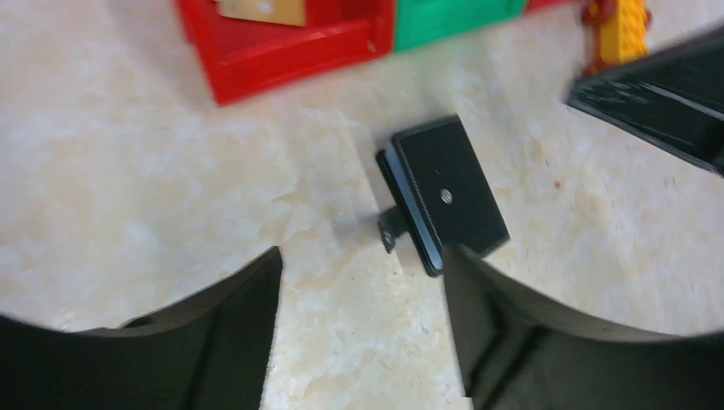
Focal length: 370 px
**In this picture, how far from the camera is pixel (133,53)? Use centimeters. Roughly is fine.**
Roughly 22 centimeters from the viewpoint.

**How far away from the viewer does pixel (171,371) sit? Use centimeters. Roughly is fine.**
The depth is 6 centimeters.

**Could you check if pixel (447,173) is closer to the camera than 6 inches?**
No

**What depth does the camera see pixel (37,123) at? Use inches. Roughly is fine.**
The depth is 8 inches.

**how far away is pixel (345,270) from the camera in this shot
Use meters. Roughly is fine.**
Roughly 0.26 meters.

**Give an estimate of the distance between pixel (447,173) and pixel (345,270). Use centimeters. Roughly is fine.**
They're about 10 centimeters apart.

